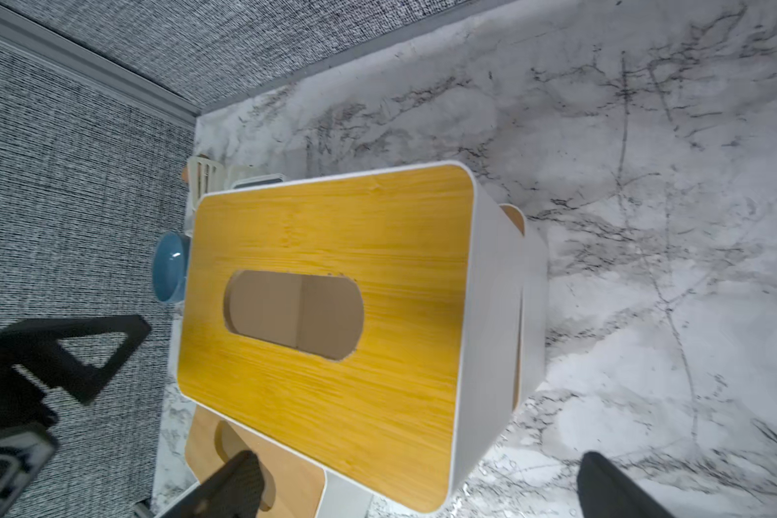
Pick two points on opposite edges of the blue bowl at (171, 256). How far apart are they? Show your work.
True span ≈ 11.5 cm
Opposite edges: (165, 302), (173, 232)
Span in the image = √((173 - 165)² + (302 - 232)²) = 70 px
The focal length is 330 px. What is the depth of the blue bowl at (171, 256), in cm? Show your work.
Depth = focal length · true span / span in the image = 330 · 11.5 / 70 = 54.2 cm
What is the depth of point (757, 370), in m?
0.218
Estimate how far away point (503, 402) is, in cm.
17.1
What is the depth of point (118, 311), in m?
0.622
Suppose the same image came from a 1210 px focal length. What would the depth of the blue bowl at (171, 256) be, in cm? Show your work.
Depth = focal length · true span / span in the image = 1210 · 11.5 / 70 = 198.8 cm
